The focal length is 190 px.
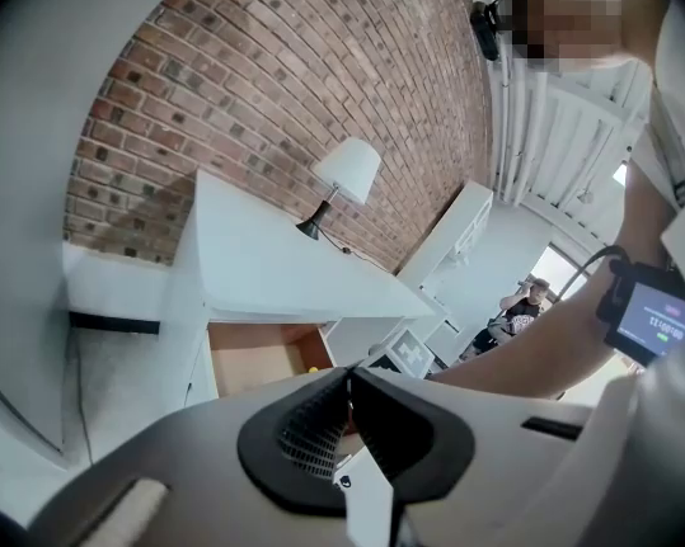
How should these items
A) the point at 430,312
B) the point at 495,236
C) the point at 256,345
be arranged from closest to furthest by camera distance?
the point at 256,345 → the point at 430,312 → the point at 495,236

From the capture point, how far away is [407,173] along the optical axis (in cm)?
110.8

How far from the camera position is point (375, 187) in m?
1.04

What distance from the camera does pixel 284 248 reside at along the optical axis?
1.362ft

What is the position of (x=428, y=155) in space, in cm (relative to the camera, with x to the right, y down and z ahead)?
(57.6, -79.3, 111.4)

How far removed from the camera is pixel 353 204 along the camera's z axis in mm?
1028

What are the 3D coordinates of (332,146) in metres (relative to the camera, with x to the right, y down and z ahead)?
(-0.044, -0.540, 0.735)

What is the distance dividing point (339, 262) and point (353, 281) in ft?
0.37

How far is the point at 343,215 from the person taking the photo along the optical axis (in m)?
1.03

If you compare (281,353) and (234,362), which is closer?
(234,362)

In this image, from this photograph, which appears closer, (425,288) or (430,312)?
(430,312)

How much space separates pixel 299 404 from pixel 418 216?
5.540 ft

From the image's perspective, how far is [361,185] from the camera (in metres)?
0.59

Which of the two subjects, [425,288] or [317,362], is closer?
[317,362]

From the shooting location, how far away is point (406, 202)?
4.250 ft

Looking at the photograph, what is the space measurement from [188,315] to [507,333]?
2290 mm

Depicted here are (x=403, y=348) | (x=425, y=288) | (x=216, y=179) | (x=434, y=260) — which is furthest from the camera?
(x=425, y=288)

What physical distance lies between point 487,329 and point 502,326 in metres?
0.18

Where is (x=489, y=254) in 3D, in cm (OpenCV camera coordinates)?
(206.6, -26.9, 232.4)

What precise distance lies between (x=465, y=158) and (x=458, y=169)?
138 millimetres

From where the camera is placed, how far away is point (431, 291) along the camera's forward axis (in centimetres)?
215.6

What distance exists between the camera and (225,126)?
1.532ft

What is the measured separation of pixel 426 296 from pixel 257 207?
1593mm
